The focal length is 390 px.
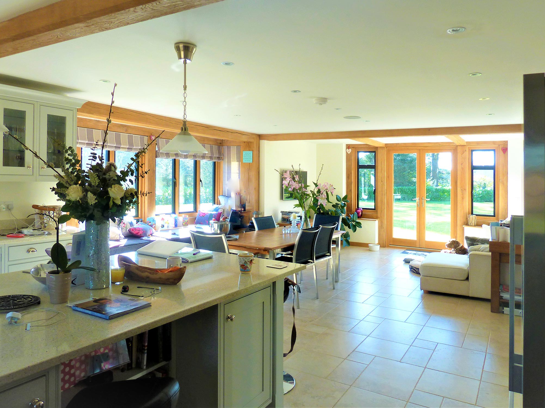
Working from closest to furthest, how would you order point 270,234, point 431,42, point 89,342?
point 89,342 → point 431,42 → point 270,234

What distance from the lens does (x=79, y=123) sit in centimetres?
541

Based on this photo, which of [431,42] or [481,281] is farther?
[481,281]

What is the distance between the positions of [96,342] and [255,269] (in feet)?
3.86

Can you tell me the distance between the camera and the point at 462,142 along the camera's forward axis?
768cm

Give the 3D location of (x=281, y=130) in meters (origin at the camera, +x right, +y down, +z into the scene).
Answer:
(0.15, -1.26, 6.68)

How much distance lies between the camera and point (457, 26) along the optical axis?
7.34 feet

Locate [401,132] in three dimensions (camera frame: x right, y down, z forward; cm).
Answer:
(207, -115, 627)

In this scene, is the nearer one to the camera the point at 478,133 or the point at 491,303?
the point at 491,303

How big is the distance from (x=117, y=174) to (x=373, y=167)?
7589 mm

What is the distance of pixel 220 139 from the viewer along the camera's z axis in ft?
24.7

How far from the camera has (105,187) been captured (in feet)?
5.95

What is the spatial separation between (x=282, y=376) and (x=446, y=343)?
1.92 meters

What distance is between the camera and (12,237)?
12.0 ft

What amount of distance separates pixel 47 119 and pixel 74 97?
17.4 inches

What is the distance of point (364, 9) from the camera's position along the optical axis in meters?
2.04

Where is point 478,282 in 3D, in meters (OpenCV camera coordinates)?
(2.50, 0.95, 4.75)

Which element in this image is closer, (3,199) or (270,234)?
(3,199)

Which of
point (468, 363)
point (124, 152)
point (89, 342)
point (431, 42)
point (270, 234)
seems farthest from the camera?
point (124, 152)

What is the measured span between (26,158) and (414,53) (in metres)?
3.55

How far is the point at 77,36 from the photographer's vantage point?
2.20 meters

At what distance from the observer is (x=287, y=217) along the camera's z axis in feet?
25.8

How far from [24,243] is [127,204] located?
2.34 meters
